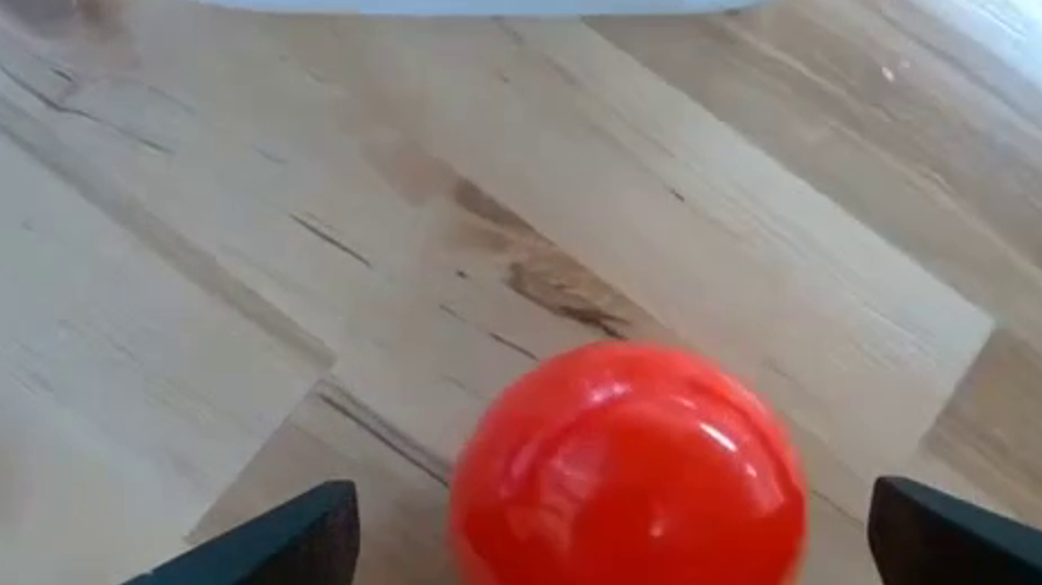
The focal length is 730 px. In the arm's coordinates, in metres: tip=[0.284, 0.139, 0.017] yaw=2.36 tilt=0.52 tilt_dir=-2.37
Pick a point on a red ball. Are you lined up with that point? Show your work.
Red ball: pixel (624, 518)
Spot straight below the gripper: (616, 509)
Gap right in the picture ≈ 0.000 m
Gap up in the picture ≈ -0.001 m
Picture right, in the arm's axes = (cos(yaw), sin(yaw)) = (cos(2.36), sin(2.36)) = (-0.710, 0.704)
Picture up, in the arm's axes = (-sin(yaw), cos(yaw)) = (-0.704, -0.710)
Move = gap right · picture right + gap up · picture up = 0.000 · (-0.710, 0.704) + (-0.001) · (-0.704, -0.710) = (0.001, 0.001) m
Goal = tip + move = (0.284, 0.139) + (0.001, 0.001) = (0.285, 0.140) m
Length of the move = √(0.001² + 0.001²) = 0.001 m
Lined up (within 0.02 m)? 0.001 < 0.02, so yes
